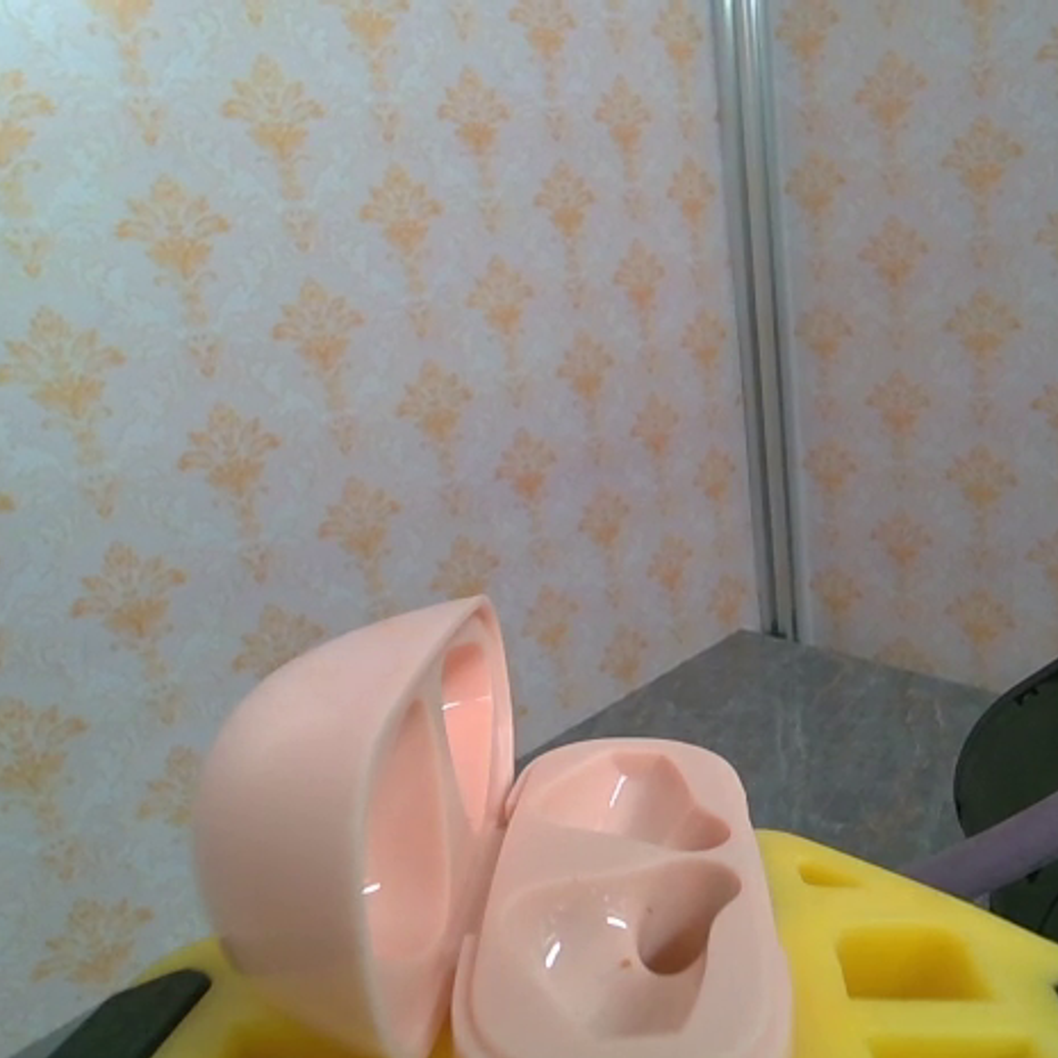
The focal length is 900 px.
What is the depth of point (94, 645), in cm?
48.0
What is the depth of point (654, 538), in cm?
78.4
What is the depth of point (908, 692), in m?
0.727
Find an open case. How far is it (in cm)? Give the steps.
Position in the image: (620, 945)
Edge pixels: (196, 845), (754, 845)
Size in the image = 754 − 196 = 558 px
Real size ≈ 4.1 cm
Distance from the camera = focal length × real size / size in the image = 900 × 4.1 / 558 = 6.6 cm
